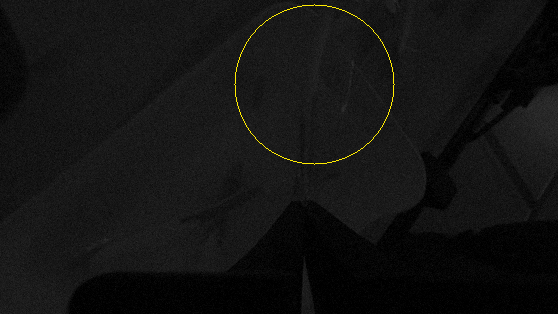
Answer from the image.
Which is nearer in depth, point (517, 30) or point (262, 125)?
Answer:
Point (262, 125).
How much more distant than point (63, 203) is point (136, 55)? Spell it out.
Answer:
Twenty-five millimetres.
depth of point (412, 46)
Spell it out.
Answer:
Two hundred seventy-three millimetres.
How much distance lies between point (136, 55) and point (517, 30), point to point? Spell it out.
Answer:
Four hundred twelve millimetres.
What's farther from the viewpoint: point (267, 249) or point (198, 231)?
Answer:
Point (198, 231).
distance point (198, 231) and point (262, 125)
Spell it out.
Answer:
Eighty-eight millimetres.
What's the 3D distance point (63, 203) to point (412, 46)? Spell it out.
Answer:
Three hundred nine millimetres.
